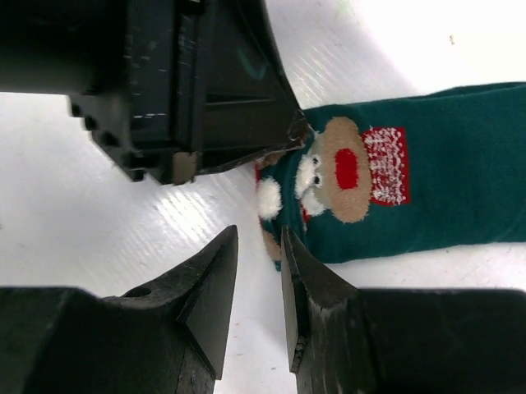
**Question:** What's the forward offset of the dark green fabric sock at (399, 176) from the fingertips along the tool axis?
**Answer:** Approx. 3.5 cm.

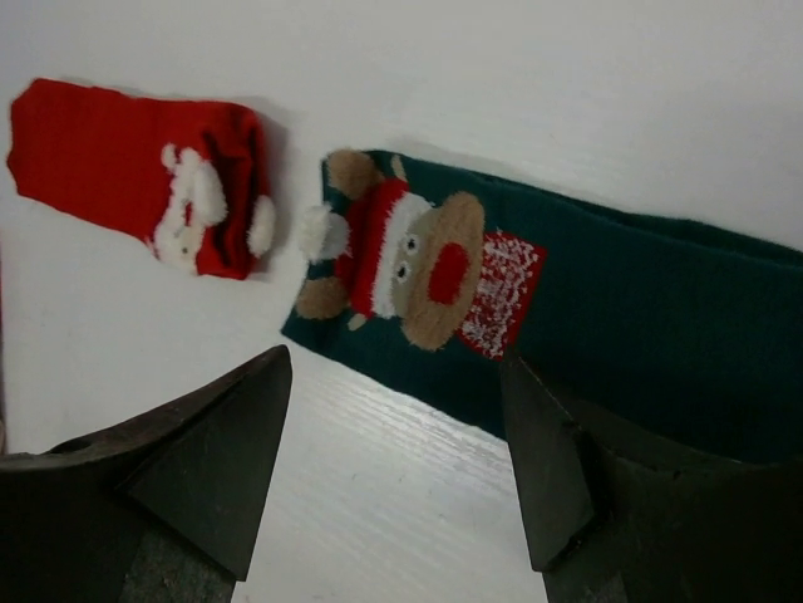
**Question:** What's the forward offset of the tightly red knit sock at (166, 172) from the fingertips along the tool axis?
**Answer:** Approx. 12.6 cm.

